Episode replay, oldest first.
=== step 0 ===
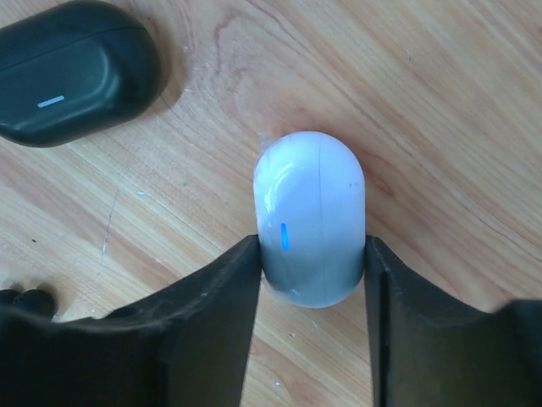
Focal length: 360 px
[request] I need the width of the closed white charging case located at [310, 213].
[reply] around 1.5 inches
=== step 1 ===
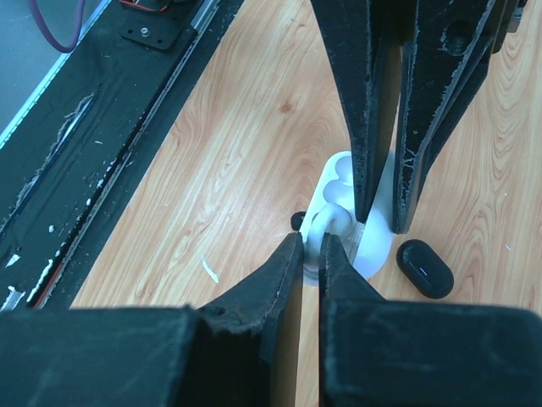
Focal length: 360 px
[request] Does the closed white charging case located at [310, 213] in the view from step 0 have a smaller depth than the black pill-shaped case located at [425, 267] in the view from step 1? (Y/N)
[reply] Y
